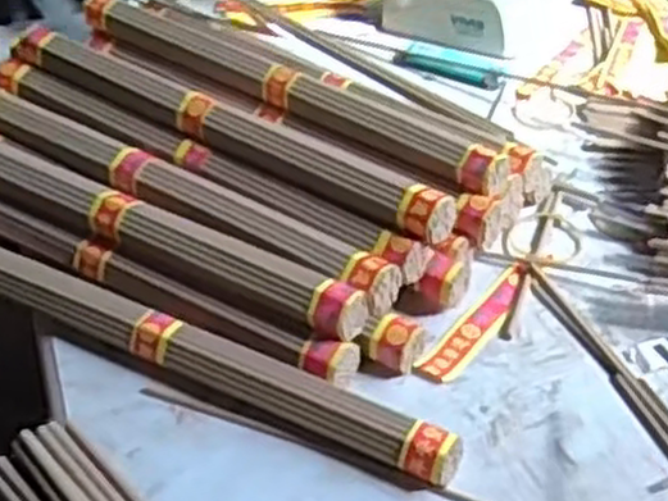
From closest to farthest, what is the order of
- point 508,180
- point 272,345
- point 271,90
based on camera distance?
1. point 272,345
2. point 508,180
3. point 271,90

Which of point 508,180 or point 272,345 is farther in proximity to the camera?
point 508,180

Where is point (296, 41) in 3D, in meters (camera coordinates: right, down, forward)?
(-0.028, -0.160, 0.762)

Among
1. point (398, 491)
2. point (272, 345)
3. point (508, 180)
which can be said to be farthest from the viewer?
point (508, 180)

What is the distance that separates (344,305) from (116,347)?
12.3 centimetres

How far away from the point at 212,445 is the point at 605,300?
0.231 meters

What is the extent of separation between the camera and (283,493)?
0.455 meters

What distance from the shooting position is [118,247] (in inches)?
21.57

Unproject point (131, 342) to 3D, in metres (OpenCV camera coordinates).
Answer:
(-0.101, 0.046, 0.507)

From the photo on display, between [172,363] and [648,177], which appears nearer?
[172,363]

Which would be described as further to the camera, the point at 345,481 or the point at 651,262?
the point at 651,262

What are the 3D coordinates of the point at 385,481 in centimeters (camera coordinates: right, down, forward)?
(2.4, 10.7, 45.7)

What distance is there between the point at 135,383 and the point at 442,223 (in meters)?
0.175

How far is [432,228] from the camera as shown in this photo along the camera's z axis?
50.7 cm

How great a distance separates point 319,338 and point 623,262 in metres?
0.193

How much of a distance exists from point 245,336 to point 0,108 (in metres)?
0.246

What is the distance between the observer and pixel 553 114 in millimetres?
687

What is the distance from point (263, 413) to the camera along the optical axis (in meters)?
0.485

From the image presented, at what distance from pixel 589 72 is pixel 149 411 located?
41.7cm

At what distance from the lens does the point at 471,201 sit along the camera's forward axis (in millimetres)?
541

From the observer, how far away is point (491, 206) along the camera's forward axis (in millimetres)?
538

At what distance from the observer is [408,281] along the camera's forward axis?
0.513 m

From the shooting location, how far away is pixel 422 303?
54.4 cm
